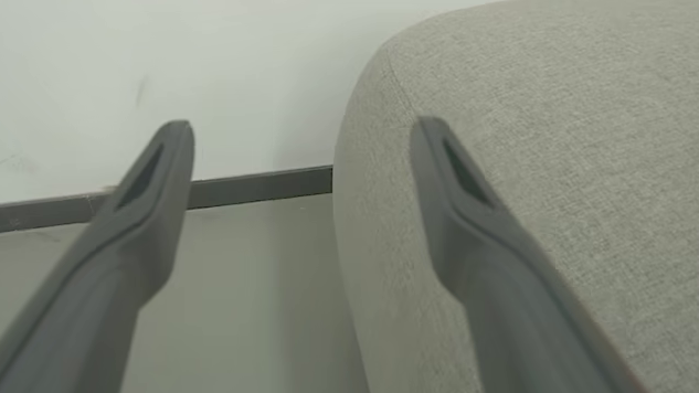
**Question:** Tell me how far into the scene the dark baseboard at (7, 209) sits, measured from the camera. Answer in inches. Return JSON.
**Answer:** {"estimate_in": 28.7}

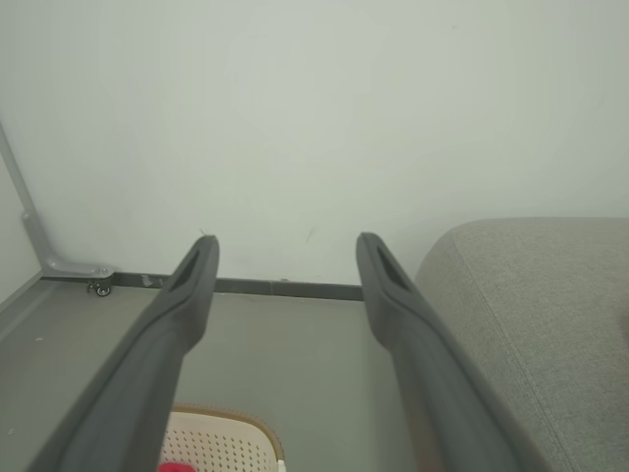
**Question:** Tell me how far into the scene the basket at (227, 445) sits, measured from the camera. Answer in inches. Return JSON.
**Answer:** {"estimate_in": 20.9}

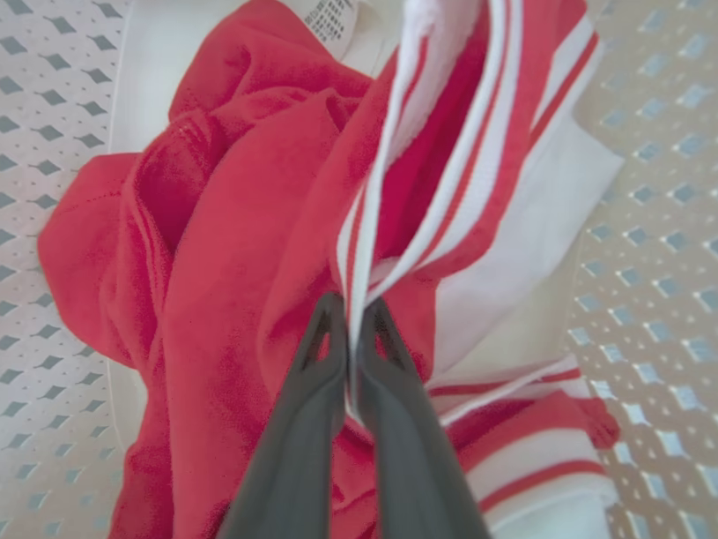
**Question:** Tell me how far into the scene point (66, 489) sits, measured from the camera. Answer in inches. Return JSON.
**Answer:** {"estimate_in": 7.0}

